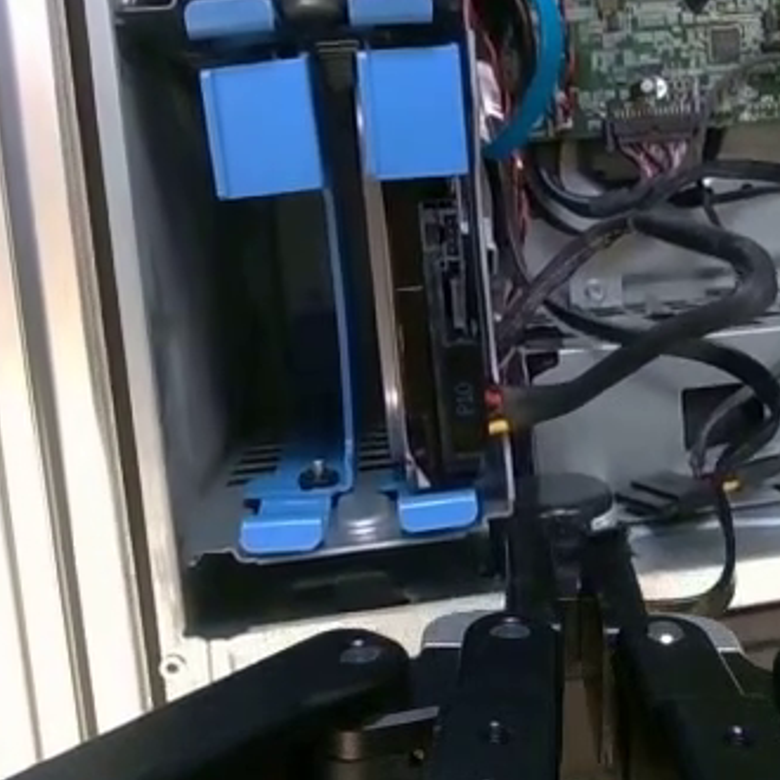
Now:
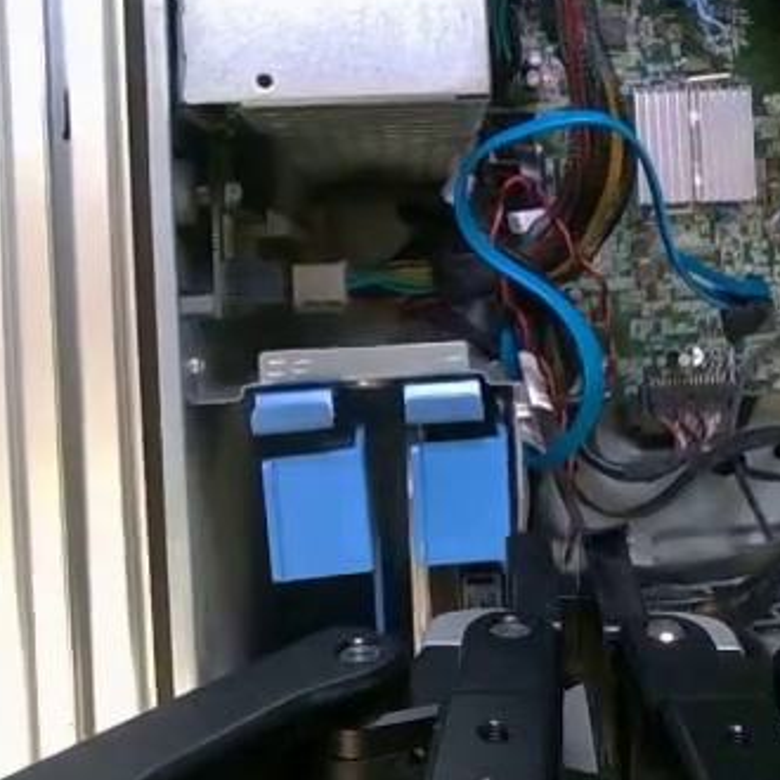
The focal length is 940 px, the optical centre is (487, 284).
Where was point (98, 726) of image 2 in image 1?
[68, 485]
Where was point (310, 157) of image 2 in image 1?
out of view
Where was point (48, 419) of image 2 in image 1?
out of view
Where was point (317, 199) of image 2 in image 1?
out of view
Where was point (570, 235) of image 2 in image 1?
out of view
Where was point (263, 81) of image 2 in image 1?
out of view
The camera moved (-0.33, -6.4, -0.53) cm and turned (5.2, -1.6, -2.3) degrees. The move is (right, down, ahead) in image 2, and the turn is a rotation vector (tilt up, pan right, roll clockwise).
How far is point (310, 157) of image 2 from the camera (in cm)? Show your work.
Same point in image 1: out of view, so can't triangulate
Estimated depth ≈ 25.7 cm
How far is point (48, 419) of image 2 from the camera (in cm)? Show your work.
Same point in image 1: out of view, so can't triangulate
Estimated depth ≈ 33.6 cm
